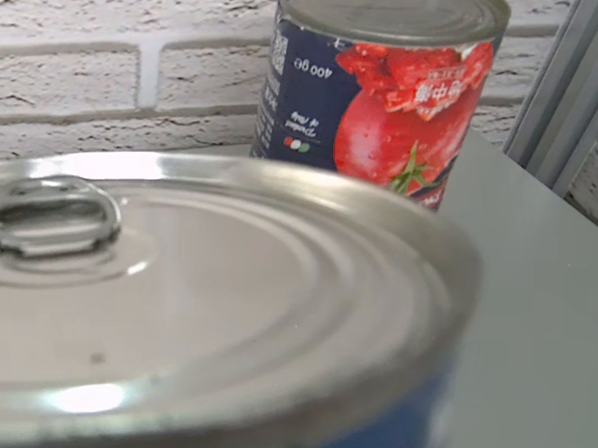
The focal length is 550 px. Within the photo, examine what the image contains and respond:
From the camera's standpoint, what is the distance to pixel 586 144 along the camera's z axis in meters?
0.47

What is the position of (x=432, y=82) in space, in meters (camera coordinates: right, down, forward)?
(0.037, -0.041, 0.202)

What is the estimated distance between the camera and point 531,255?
0.31m

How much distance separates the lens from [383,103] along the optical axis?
20.3 cm

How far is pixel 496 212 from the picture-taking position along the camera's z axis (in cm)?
33.5

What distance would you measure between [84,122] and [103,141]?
2.1 centimetres

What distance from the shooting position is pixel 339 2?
0.22 m

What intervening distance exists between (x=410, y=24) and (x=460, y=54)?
0.72 inches

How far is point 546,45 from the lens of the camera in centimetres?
46.2

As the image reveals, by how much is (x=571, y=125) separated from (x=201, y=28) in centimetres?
25.6

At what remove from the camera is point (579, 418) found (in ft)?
0.78

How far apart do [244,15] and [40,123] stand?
15.0cm

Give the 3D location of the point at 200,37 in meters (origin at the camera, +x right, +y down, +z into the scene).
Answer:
(-0.063, -0.114, 0.363)

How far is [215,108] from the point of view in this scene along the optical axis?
1.303ft

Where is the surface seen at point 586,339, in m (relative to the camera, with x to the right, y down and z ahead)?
(0.104, 0.043, 0.273)

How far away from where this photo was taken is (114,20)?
33.4cm
